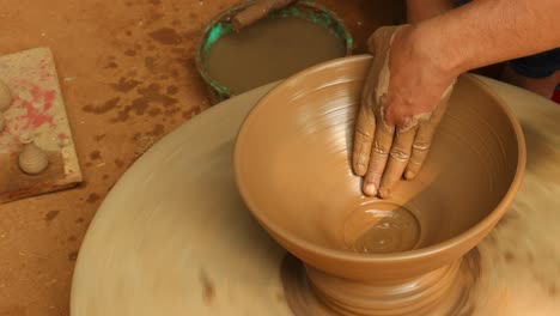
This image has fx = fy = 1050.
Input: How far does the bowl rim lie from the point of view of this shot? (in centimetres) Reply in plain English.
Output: Estimated at 106 centimeters.
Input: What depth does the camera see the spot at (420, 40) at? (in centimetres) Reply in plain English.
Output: Roughly 123 centimeters.
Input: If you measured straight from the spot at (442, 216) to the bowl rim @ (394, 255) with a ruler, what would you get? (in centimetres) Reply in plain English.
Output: 23 centimeters
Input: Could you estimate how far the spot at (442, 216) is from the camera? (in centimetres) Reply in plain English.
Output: It's 128 centimeters away.
